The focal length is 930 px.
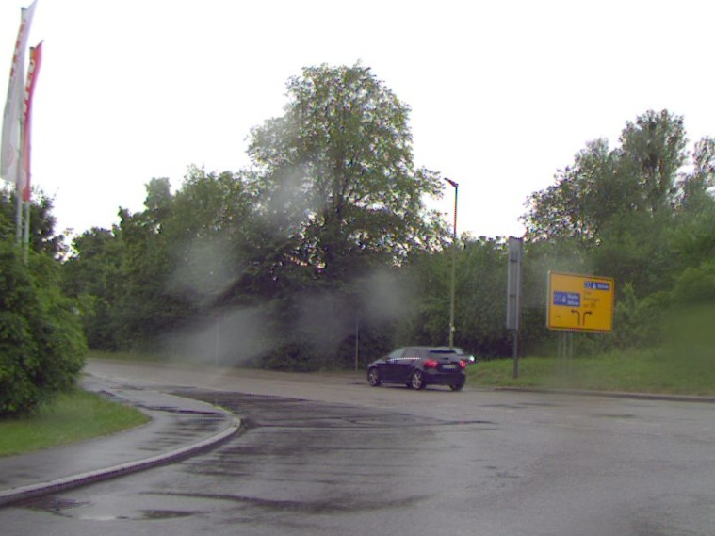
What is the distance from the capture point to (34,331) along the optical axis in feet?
49.0

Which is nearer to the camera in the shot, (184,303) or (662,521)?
(662,521)

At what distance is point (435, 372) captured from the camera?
1179 inches

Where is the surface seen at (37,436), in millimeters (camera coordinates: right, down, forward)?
(-4057, 2041, 11501)

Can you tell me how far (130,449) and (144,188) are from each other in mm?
55136

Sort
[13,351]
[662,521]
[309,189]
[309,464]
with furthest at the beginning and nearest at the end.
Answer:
[309,189] → [13,351] → [309,464] → [662,521]

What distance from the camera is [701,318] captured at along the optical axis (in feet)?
125

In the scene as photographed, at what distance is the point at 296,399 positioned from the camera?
157 ft

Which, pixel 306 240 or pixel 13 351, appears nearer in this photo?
pixel 13 351

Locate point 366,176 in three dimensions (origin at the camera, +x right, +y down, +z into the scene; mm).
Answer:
(415, -4331, 46936)

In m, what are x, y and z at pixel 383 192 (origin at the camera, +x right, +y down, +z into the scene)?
(1.27, -3.57, 46.60)

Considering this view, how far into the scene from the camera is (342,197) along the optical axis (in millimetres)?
50984

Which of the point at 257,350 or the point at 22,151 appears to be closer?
the point at 22,151

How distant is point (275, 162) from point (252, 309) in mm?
8673

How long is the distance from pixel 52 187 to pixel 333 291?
23684 millimetres

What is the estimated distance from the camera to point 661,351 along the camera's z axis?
33.8 m

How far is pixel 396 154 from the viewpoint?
156 feet

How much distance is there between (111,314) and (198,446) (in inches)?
2130

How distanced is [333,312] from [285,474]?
39.5m

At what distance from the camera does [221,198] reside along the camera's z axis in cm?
4955

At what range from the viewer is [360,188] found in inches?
1821

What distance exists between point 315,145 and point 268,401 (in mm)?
12907

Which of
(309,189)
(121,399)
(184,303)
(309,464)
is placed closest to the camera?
(309,464)
